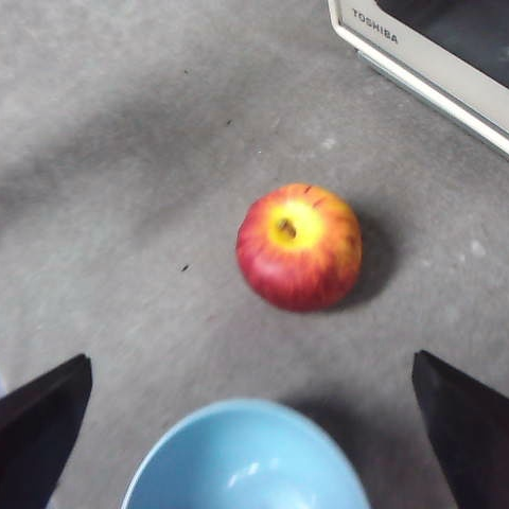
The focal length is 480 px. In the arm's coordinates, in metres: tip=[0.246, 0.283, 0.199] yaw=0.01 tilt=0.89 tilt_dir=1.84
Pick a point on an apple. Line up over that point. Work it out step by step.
Apple: pixel (300, 246)
Where the gripper would land: (343, 441)
Offset right in the picture ~ -0.006 m
Offset up in the picture ~ 0.090 m
Picture right, in the arm's axes = (cos(yaw), sin(yaw)) = (cos(0.01), sin(0.01)) = (1.000, 0.010)
Picture up, in the arm's axes = (-sin(yaw), cos(yaw)) = (-0.010, 1.000)
Move = offset right * picture right + offset up * picture up = -0.006 * (1.000, 0.010) + 0.090 * (-0.010, 1.000) = (-0.007, 0.090) m
New position = tip + move = (0.246, 0.283) + (-0.007, 0.090) = (0.239, 0.373) m
Length of the move = sqrt((-0.007)**2 + 0.090**2) = 0.090 m
Lined up already (within 0.02 m)? 0.090 >= 0.02, so no
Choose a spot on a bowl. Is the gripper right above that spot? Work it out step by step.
Bowl: pixel (246, 455)
Where the gripper would land: (343, 441)
Offset right in the picture ~ -0.051 m
Offset up in the picture ~ -0.007 m
Picture right, in the arm's axes = (cos(yaw), sin(yaw)) = (cos(0.01), sin(0.01)) = (1.000, 0.010)
Picture up, in the arm's axes = (-sin(yaw), cos(yaw)) = (-0.010, 1.000)
Move = offset right * picture right + offset up * picture up = -0.051 * (1.000, 0.010) + (-0.007) * (-0.010, 1.000) = (-0.051, -0.008) m
New position = tip + move = (0.246, 0.283) + (-0.051, -0.008) = (0.195, 0.275) m
Length of the move = sqrt((-0.051)**2 + (-0.008)**2) = 0.052 m
Lined up (within 0.02 m)? 0.052 >= 0.02, so no
